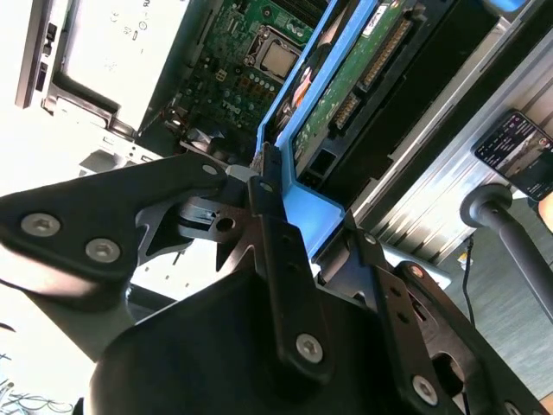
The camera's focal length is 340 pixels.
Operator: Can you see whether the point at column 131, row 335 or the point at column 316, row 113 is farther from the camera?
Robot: the point at column 316, row 113
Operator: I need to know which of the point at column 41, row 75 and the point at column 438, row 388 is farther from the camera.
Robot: the point at column 41, row 75
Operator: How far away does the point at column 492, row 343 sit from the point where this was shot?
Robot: ~202.1 centimetres
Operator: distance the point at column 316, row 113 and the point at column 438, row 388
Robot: ~11.0 centimetres
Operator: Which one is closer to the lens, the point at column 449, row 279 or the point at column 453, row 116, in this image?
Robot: the point at column 453, row 116
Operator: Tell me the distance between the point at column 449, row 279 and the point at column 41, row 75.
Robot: ~64.4 centimetres
